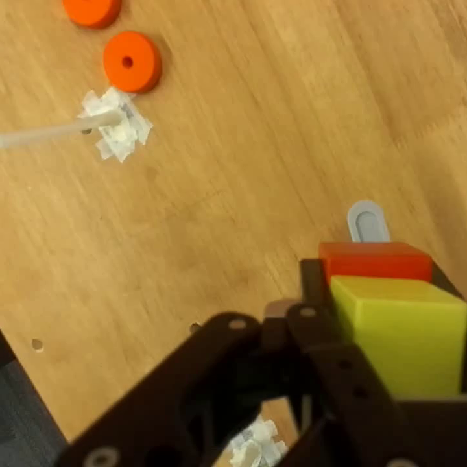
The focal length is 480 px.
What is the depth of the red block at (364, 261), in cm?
15.6
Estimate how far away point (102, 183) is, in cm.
32.8
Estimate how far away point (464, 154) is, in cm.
28.1
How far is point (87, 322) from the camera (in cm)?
35.3
